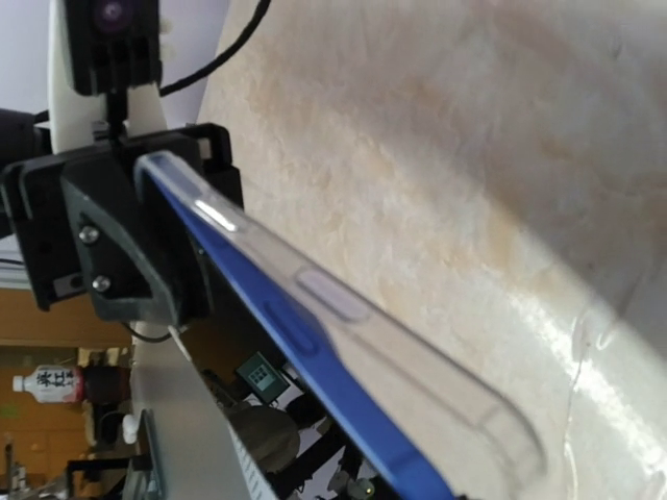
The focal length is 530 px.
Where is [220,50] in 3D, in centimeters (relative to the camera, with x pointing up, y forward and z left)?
(26.0, 65.9, 14.0)

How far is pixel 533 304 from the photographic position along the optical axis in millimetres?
218

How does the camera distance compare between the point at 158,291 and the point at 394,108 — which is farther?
the point at 394,108

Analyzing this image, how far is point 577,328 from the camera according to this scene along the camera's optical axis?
0.20 meters

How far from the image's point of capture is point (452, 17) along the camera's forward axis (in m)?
0.27

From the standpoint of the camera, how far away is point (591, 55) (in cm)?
19.6

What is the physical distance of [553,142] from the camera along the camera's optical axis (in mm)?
213

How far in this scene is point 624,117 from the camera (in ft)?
0.60

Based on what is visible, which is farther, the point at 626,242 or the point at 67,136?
the point at 67,136

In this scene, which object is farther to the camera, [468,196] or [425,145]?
[425,145]

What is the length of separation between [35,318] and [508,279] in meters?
1.68

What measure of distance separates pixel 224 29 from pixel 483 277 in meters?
0.54

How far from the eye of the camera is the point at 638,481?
167 mm

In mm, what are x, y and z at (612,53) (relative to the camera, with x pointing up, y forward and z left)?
(78, 188, -112)

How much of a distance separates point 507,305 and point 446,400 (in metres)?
0.16

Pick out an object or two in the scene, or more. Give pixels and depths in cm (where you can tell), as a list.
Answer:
- clear case (417, 359)
- blue phone (313, 344): 9.6 cm

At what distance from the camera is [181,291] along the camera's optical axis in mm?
155

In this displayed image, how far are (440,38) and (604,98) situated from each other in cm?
11.7
